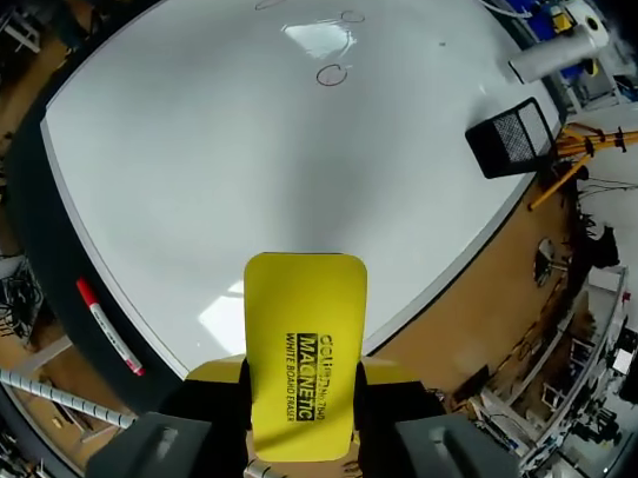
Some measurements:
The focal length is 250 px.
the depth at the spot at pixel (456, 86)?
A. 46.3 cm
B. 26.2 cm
B
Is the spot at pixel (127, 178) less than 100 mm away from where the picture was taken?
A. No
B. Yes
A
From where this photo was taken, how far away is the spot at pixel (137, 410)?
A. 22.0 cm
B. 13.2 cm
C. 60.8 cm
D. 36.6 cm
A
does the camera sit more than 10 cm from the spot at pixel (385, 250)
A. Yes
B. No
A
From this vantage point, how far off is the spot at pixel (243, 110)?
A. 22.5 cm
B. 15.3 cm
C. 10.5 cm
A
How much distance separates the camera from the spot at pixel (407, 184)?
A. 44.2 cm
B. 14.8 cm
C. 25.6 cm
C
